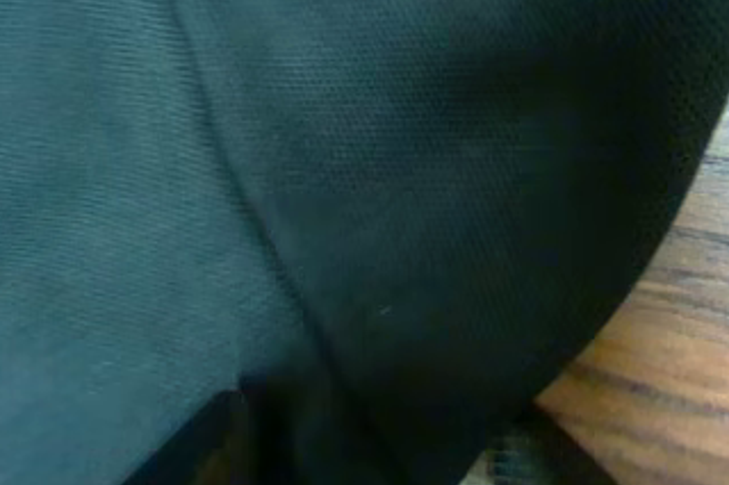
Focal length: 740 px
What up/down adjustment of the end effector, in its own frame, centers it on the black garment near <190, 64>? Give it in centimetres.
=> Up: 4.0 centimetres
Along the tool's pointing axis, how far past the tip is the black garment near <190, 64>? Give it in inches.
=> 1.2 inches
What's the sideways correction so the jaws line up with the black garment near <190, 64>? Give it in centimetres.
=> Left: 2.6 centimetres
